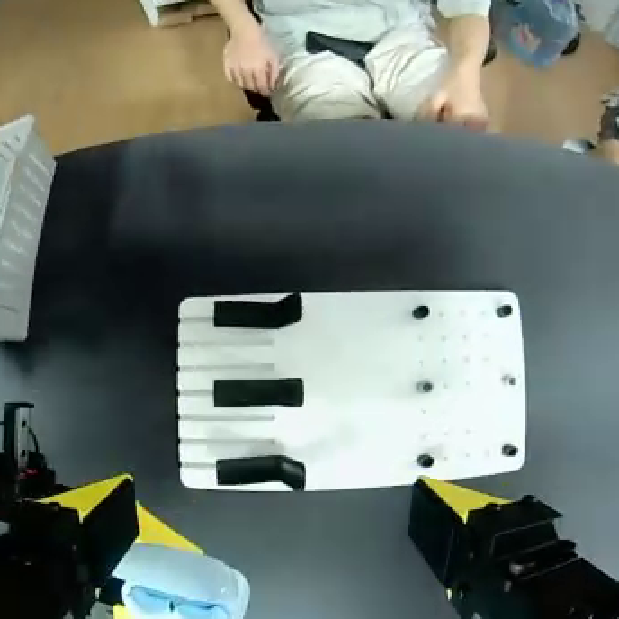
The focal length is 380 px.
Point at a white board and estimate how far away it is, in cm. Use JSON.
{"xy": [405, 391], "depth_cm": 29.4}
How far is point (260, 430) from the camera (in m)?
0.298
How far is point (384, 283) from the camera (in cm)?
31.1
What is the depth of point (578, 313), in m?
0.297
